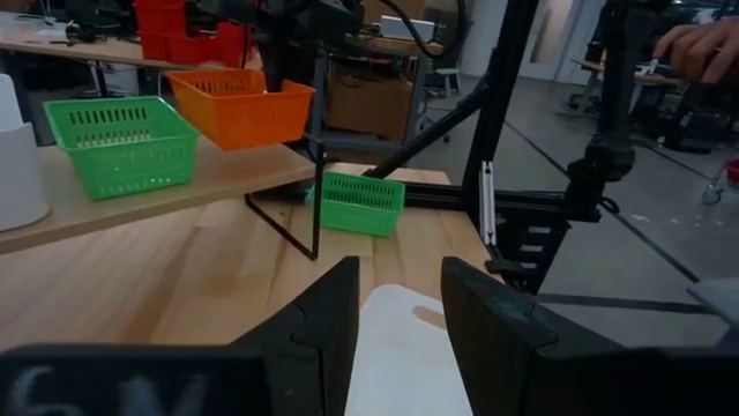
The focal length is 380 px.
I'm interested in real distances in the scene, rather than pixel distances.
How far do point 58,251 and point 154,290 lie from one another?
16.3 cm

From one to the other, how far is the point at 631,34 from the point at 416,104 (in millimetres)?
1610

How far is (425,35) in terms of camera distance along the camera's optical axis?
205.7 cm

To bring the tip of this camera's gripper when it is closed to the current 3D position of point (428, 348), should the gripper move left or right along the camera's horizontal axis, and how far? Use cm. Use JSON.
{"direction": "right", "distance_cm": 5.6}

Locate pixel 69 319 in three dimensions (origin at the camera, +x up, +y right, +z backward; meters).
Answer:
(-0.117, -0.329, -0.403)

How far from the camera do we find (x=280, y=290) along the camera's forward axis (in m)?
0.49

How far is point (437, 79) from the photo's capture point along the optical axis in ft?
11.26

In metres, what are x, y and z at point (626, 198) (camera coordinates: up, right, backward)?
(0.117, 2.223, -3.239)

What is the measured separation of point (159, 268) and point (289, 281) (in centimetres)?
17.0

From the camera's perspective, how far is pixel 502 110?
643 millimetres

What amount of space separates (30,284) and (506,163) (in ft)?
11.21

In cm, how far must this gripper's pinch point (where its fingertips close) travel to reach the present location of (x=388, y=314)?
31.1

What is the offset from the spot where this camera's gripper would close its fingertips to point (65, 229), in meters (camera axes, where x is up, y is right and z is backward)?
(0.004, -0.266, -0.199)

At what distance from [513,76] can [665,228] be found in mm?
2990

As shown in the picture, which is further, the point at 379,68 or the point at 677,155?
the point at 677,155

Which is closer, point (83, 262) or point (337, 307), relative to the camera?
point (337, 307)

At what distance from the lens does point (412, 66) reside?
2.50m

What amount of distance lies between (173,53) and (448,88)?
2.38 metres

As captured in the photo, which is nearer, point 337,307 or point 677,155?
point 337,307

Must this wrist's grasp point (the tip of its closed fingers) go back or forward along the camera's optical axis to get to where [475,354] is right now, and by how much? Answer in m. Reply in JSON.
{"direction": "back", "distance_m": 0.028}

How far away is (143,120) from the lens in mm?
453

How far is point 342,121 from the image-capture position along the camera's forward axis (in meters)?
2.44

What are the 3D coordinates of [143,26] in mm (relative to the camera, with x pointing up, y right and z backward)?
(933, -1148, -1861)

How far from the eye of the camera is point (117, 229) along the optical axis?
0.55m

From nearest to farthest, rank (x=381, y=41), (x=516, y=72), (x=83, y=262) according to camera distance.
(x=83, y=262) → (x=516, y=72) → (x=381, y=41)

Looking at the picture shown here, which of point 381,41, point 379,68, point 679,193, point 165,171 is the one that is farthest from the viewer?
point 679,193

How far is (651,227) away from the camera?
2.80 metres
